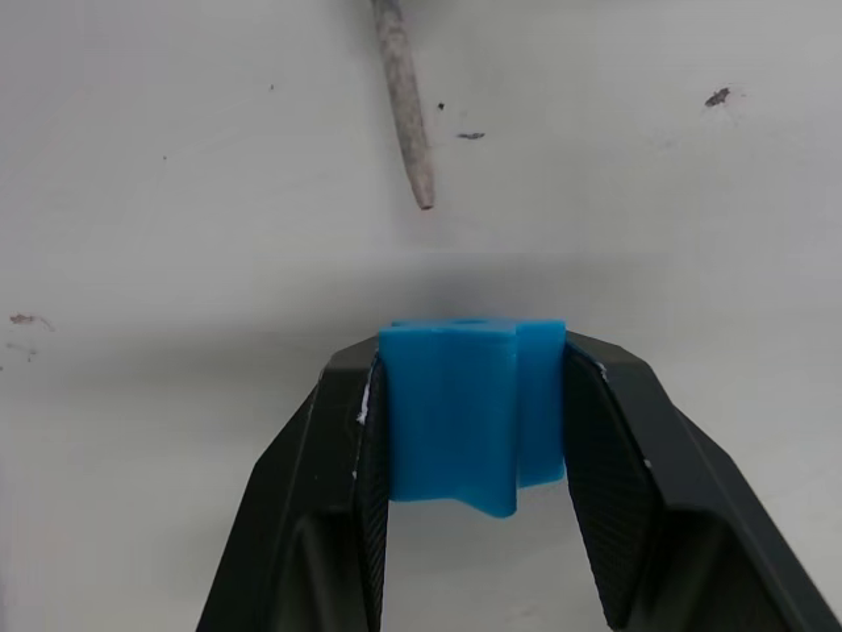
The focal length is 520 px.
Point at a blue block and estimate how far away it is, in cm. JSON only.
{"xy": [475, 385], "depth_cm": 8.1}
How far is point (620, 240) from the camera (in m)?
0.116
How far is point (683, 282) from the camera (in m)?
0.117
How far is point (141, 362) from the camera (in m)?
0.104
